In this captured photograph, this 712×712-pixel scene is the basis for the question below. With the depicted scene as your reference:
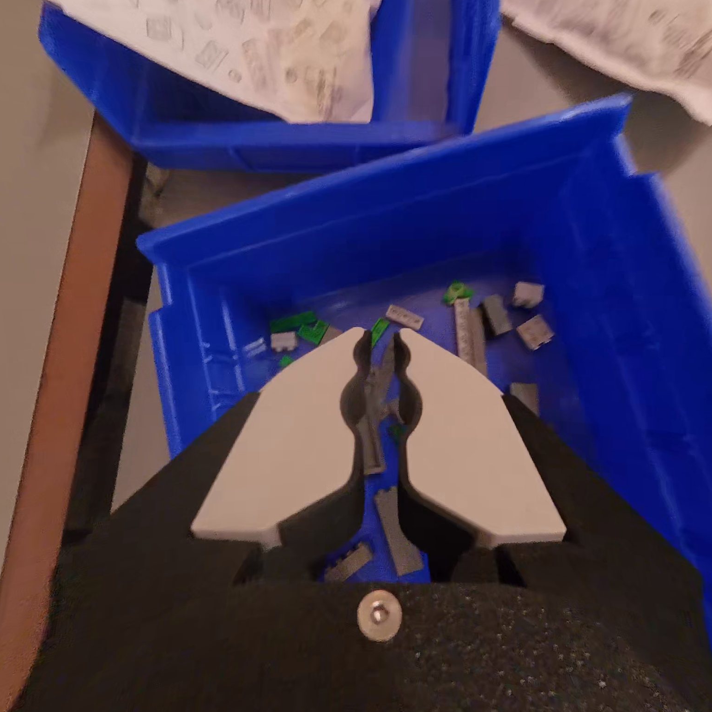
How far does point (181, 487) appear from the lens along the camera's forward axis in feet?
0.237

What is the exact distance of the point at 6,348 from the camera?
22.2cm

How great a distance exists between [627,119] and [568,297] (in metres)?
0.146

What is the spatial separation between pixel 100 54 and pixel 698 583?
15.46 inches

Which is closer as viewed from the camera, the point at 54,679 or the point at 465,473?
the point at 54,679

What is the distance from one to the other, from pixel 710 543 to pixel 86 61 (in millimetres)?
376

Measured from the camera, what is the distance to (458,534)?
0.210ft

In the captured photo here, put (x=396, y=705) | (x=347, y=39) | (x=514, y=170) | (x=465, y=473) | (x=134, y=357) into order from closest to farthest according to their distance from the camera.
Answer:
(x=396, y=705) < (x=465, y=473) < (x=514, y=170) < (x=347, y=39) < (x=134, y=357)

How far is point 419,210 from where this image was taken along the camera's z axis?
7.30 inches

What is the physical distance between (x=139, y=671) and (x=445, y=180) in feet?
0.596

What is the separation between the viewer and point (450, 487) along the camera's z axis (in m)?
0.069

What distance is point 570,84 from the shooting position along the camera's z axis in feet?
0.817

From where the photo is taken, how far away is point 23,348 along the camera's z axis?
21.9 centimetres

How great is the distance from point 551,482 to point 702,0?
0.303 m

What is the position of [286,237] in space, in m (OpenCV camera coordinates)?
(-0.033, -0.058, 0.187)

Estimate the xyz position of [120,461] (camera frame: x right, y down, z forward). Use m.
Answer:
(-0.159, 0.073, 0.269)

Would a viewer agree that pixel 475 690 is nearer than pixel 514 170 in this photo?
Yes

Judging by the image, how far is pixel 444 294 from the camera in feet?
0.800

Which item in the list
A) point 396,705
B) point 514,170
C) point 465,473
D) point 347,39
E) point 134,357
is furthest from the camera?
point 134,357

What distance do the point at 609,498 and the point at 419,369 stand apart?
0.172 ft

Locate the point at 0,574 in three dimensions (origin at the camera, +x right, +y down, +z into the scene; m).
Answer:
(-0.181, 0.112, 0.206)

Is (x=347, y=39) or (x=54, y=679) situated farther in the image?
(x=347, y=39)

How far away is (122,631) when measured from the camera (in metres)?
0.053
